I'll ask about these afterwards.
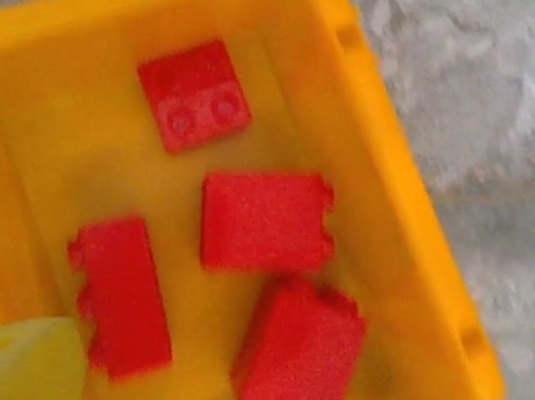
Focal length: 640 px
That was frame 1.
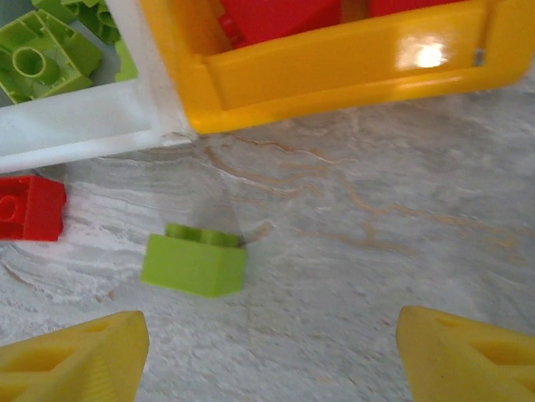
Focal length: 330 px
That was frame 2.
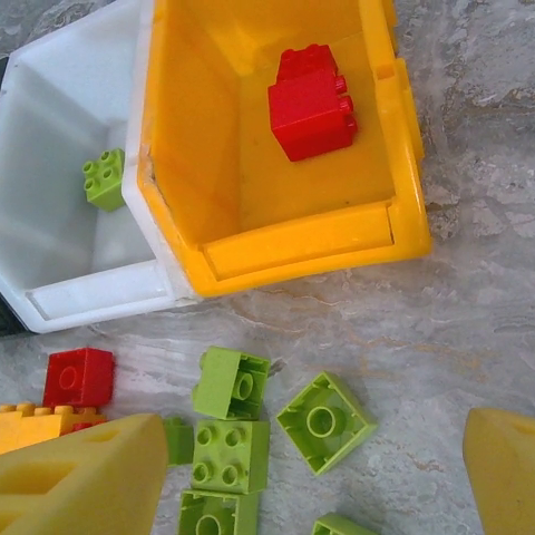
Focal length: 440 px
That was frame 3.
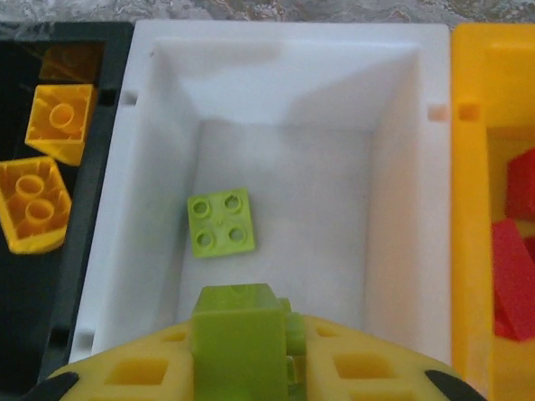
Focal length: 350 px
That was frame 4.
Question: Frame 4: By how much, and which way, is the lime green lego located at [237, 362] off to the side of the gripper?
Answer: left 0.3 centimeters

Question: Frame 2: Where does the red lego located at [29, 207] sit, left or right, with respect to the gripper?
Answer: left

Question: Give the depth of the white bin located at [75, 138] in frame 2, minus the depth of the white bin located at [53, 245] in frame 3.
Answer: -13.8 centimeters

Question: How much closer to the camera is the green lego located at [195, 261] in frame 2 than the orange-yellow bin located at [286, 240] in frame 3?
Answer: 8.0 centimeters

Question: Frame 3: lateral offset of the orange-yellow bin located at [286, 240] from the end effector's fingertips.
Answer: left 1.1 centimeters

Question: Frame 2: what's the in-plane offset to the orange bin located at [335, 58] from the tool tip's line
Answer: right 2.1 centimeters; up 6.9 centimeters

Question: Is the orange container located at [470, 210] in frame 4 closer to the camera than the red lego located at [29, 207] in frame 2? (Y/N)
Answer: Y

